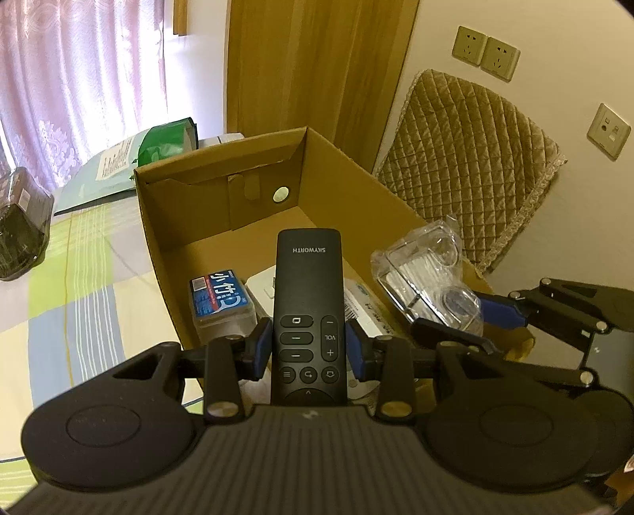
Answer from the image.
Please tell me the depth of the spot at pixel (214, 306) as seen from the camera. A rough figure will do.
Maybe 244 millimeters.
Please tell me the depth of the open cardboard box located at (222, 190) as seen from the camera. A rough figure will do.
Maybe 330 millimeters.
Please tell me the depth of the spot at pixel (98, 261) as seen from the camera. A rough figure will do.
Maybe 321 millimeters.
Please tell me the depth of the black remote located at (308, 313) as seen from the camera. A rough figure will do.
Maybe 153 millimeters.
Please tell me the depth of the spot at pixel (411, 24) as seen from the camera. A rough figure will do.
Maybe 578 millimeters.
Please tell me the depth of the spot at pixel (323, 143) as seen from the camera. A rough figure will do.
Maybe 322 millimeters.
